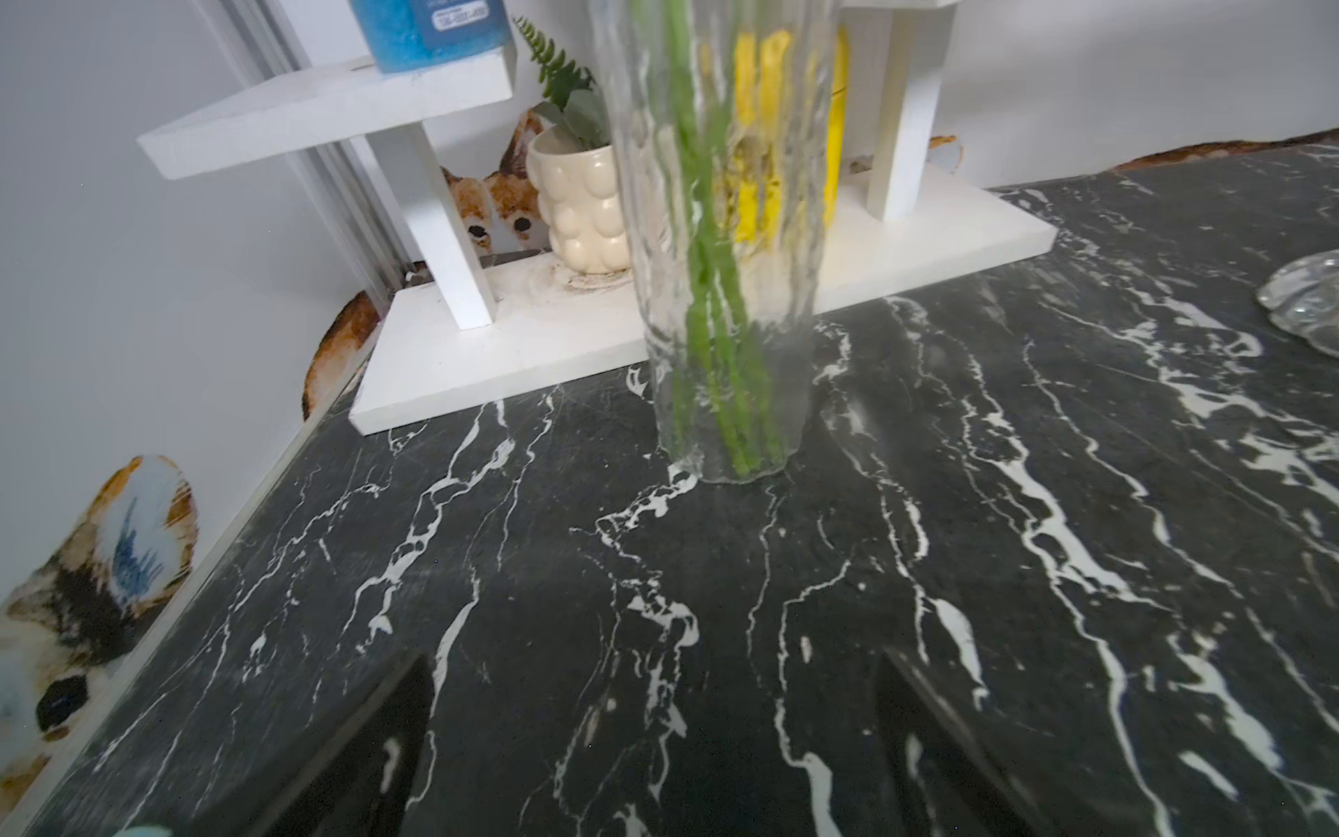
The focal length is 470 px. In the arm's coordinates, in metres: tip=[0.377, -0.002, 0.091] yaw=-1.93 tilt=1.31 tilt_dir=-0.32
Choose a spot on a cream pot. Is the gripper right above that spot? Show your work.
Cream pot: pixel (584, 210)
Going straight down, the gripper lands at: (691, 779)
Offset right in the picture ≈ -0.051 m
Offset up in the picture ≈ 0.290 m
Picture right, in the arm's axes = (cos(yaw), sin(yaw)) = (cos(-1.93), sin(-1.93)) = (-0.352, -0.936)
Picture up, in the arm's axes = (-sin(yaw), cos(yaw)) = (0.936, -0.352)
Move = offset right × picture right + offset up × picture up = -0.051 × (-0.352, -0.936) + 0.290 × (0.936, -0.352) = (0.289, -0.054) m
New position = tip + move = (0.377, -0.002) + (0.289, -0.054) = (0.666, -0.056) m
Length of the move = √(0.289² + (-0.054)²) = 0.294 m
Lined up (within 0.02 m)? 0.294 ≥ 0.02, so no
